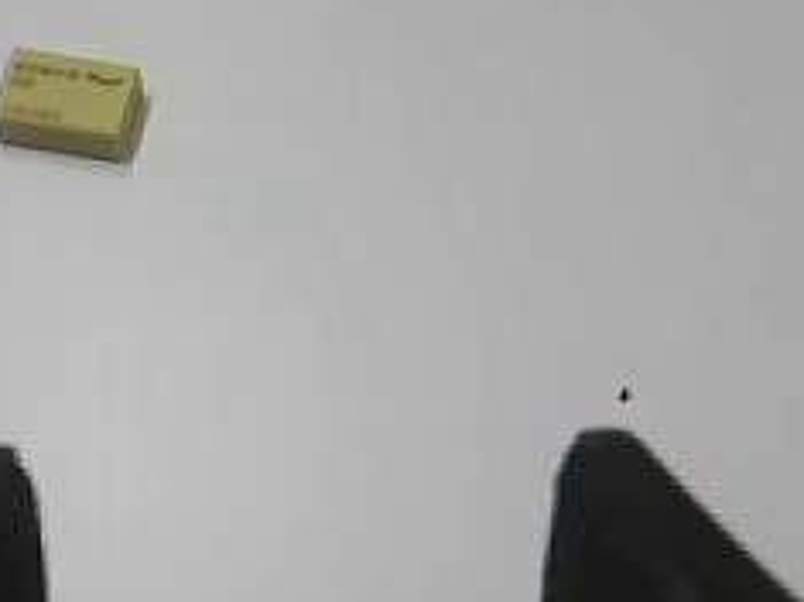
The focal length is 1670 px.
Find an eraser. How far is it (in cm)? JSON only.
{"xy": [80, 107], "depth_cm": 37.4}
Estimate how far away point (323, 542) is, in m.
0.331
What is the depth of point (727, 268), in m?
0.360
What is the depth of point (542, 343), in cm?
35.2
